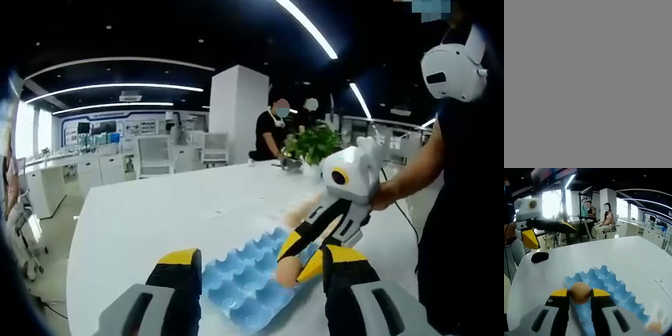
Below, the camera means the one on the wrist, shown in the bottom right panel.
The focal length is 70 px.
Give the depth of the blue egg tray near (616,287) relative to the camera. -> Roughly 17.5 centimeters.
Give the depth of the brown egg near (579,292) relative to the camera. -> Roughly 9.6 centimeters.
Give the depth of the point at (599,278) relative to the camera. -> Roughly 19.3 centimeters.
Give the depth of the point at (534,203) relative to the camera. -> Roughly 12.2 centimeters.
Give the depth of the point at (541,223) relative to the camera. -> Roughly 16.2 centimeters.
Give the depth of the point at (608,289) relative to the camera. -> Roughly 15.5 centimeters.
